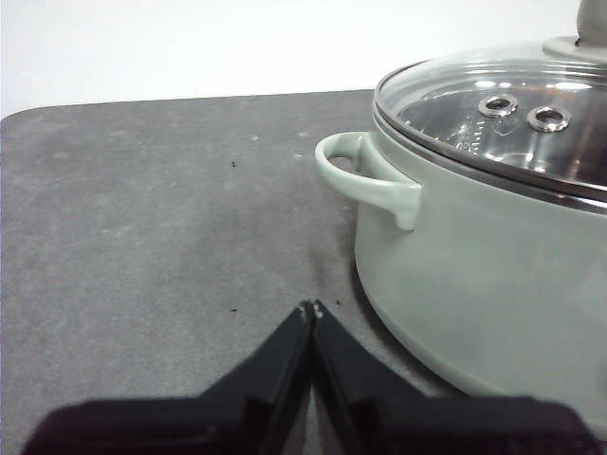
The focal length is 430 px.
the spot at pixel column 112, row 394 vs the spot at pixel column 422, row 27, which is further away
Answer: The spot at pixel column 422, row 27, I'd say.
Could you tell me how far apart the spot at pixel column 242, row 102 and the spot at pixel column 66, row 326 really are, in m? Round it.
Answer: Roughly 0.50 metres in a straight line.
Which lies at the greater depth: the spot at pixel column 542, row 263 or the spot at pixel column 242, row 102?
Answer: The spot at pixel column 242, row 102 is further.
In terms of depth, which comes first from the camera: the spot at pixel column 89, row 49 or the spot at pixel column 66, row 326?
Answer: The spot at pixel column 66, row 326 sits closer.
